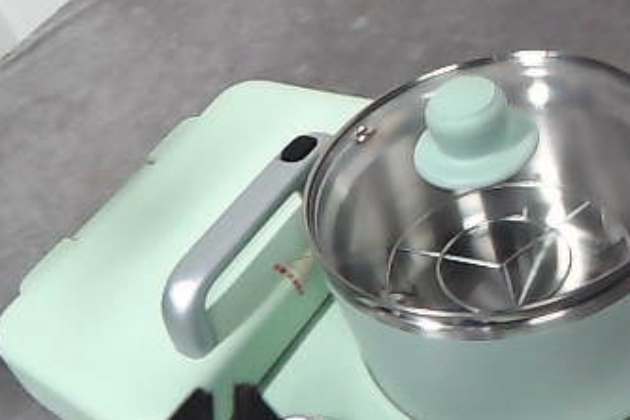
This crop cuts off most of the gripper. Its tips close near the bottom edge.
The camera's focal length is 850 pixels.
[INFO] L/R of the steamer @ (504, 253) w.r.t. gripper: Right.
[INFO] tool tip to the steamer @ (504, 253) along axis: 22.8 centimetres.
